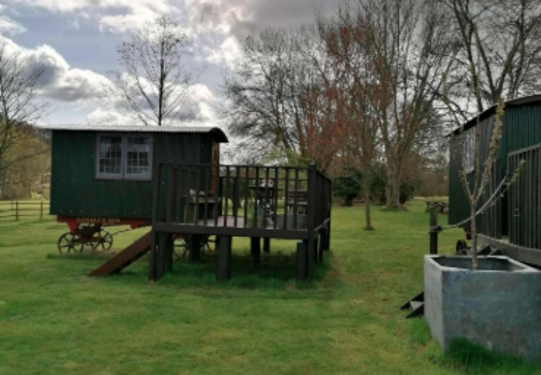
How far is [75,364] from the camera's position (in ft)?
15.9

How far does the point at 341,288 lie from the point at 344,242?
8149 mm

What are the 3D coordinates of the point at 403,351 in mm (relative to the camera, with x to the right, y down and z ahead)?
(1331, 1639, 5336)

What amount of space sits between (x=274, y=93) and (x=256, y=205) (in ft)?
101

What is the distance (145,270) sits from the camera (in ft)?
34.5

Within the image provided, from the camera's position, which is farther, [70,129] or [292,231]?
[70,129]

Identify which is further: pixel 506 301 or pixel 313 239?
pixel 313 239

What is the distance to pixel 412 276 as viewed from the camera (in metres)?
10.2

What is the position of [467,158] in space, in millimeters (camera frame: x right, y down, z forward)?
(4184, -622, 11297)

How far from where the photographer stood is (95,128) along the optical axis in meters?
12.3

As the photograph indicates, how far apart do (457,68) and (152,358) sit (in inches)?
993

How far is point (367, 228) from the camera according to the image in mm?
21172

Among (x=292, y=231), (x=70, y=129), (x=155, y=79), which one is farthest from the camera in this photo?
(x=155, y=79)

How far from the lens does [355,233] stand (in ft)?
66.1

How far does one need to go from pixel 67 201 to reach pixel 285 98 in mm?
27296

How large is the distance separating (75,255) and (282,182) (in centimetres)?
1581

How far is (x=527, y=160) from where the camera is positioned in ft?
21.0

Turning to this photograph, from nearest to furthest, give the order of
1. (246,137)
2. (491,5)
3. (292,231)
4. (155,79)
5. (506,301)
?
(506,301)
(292,231)
(491,5)
(155,79)
(246,137)

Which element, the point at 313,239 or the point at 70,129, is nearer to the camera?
the point at 313,239

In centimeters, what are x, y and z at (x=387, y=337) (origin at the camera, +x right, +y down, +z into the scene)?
(129, 165, 588)

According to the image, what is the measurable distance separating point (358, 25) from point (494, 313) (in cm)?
2296

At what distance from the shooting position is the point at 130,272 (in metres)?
10.2

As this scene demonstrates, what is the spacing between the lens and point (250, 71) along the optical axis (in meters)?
39.8
